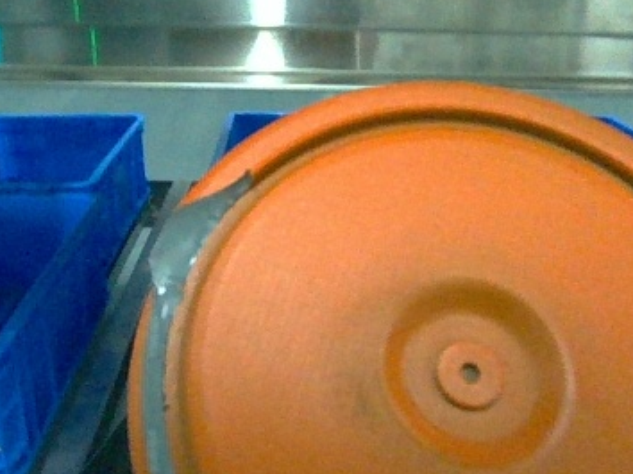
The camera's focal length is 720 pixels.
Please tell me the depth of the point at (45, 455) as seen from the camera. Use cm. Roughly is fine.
77
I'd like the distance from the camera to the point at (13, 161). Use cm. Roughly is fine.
144
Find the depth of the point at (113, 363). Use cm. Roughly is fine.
89
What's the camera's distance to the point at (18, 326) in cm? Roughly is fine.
69
